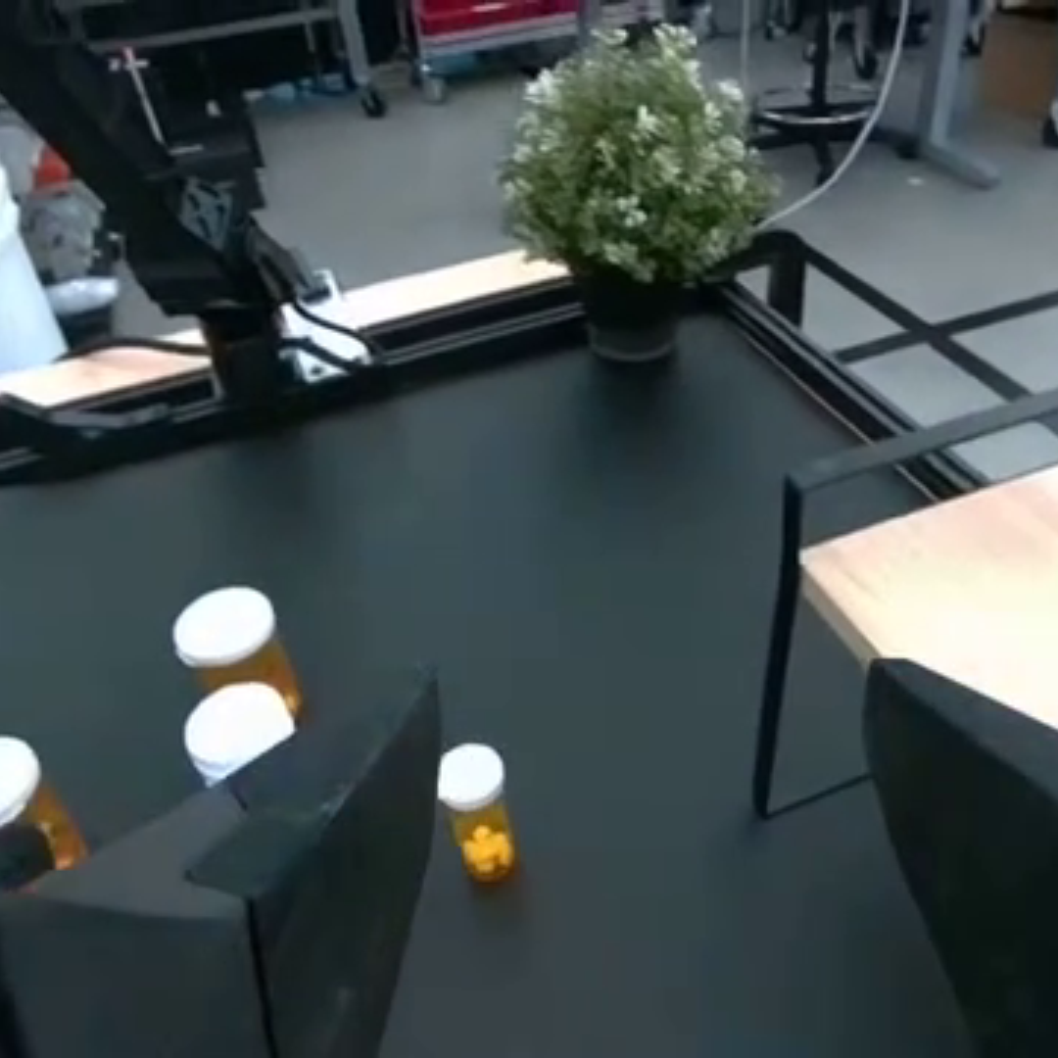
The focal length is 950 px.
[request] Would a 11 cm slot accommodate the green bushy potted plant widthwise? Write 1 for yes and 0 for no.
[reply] 0
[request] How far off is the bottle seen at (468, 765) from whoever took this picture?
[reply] 37.0 cm
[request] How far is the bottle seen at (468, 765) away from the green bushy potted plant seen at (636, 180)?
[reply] 37.3 cm
